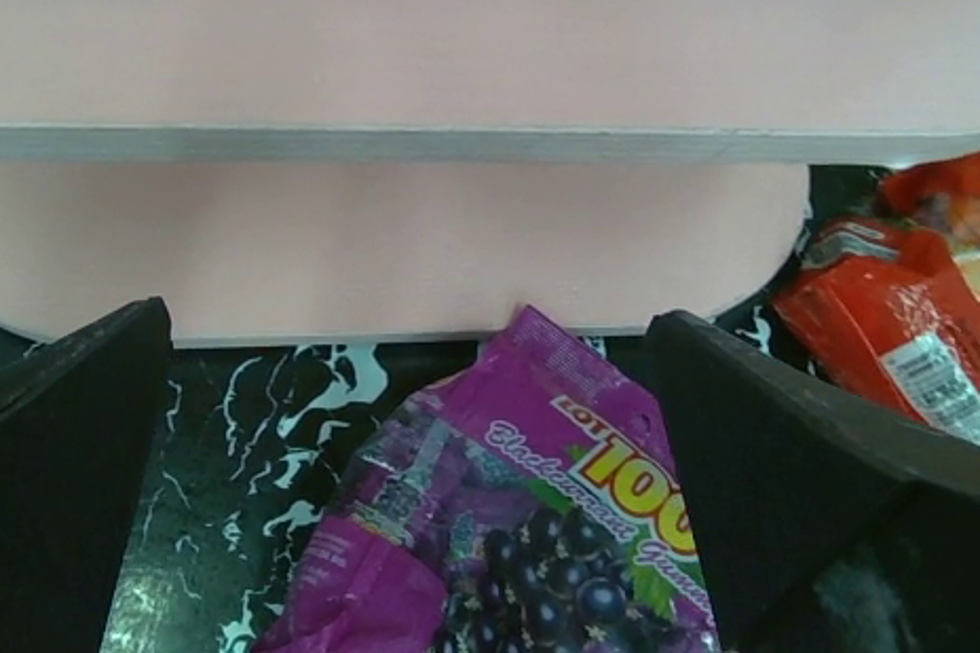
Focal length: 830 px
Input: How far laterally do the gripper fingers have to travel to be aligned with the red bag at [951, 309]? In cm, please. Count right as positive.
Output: 21.1
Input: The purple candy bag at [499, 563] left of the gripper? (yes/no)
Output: no
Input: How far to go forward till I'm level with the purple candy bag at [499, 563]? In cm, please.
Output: 0.6
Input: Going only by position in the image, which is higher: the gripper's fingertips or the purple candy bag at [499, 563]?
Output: the gripper's fingertips
